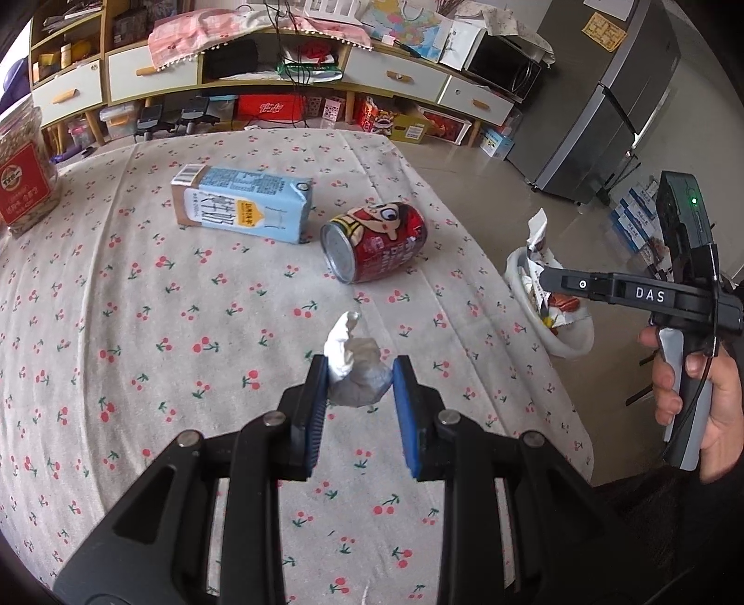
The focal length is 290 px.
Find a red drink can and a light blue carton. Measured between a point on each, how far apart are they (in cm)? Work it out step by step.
Red drink can: at (376, 242), depth ≈ 21.1 cm
Light blue carton: at (242, 205), depth ≈ 20.6 cm
Offset in the image plane ≈ 11.0 cm
Depth offset = 21.1 - 20.6 = 0.5 cm
Distance = √(offset in the image plane² + depth offset²) = √(11.0² + 0.5²) = 11.0 cm
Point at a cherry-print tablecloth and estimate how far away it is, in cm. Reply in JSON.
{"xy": [140, 303], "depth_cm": 17.3}
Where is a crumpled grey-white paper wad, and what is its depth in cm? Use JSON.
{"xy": [360, 386], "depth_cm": 11.1}
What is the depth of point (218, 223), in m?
0.219
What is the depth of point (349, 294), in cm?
23.2
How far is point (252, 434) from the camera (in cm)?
6.6
